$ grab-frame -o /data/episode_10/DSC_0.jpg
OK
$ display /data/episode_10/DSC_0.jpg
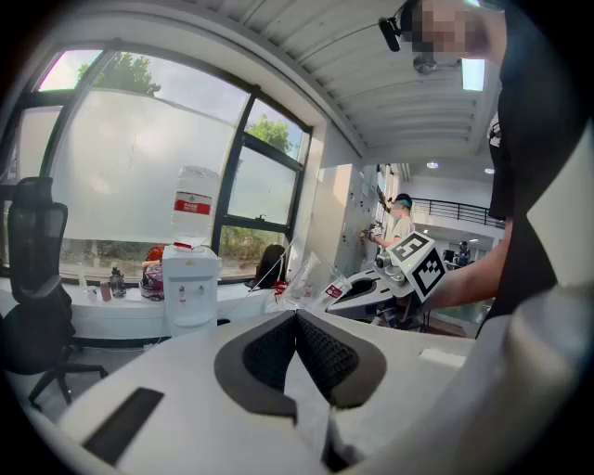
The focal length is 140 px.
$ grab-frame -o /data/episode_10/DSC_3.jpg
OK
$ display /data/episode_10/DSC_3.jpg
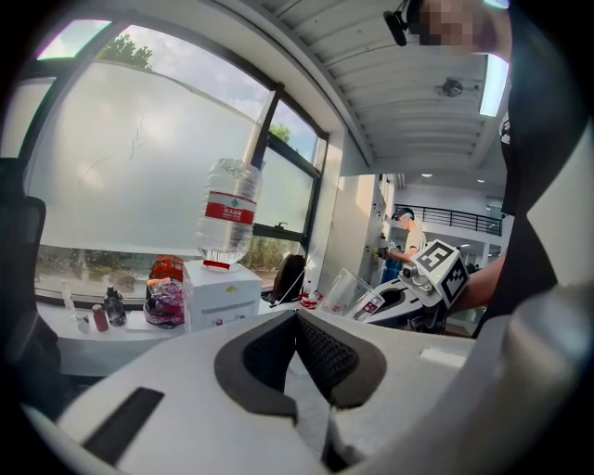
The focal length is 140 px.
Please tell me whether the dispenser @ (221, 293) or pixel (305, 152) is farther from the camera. pixel (305, 152)
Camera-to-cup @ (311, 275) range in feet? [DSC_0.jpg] 0.6 feet
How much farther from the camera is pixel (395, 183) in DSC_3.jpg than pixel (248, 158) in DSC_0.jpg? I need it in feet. 16.2 feet
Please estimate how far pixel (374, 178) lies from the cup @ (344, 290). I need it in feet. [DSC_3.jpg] 5.1 feet
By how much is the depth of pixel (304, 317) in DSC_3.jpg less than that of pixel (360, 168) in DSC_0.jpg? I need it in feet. 7.7 feet
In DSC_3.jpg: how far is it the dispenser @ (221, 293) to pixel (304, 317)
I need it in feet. 1.6 feet
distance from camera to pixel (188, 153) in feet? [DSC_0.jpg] 3.1 feet
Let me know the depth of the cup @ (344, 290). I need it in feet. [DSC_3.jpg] 0.6 feet
